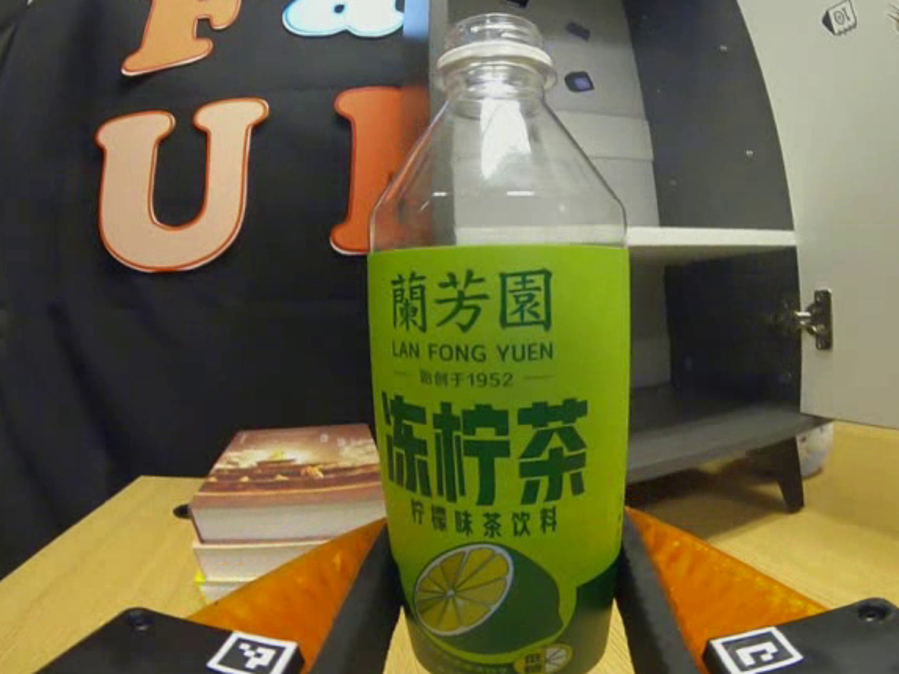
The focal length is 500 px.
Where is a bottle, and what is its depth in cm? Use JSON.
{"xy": [496, 226], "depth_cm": 9.4}
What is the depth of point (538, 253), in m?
0.091
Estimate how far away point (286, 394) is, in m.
0.723
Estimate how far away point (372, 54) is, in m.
0.779
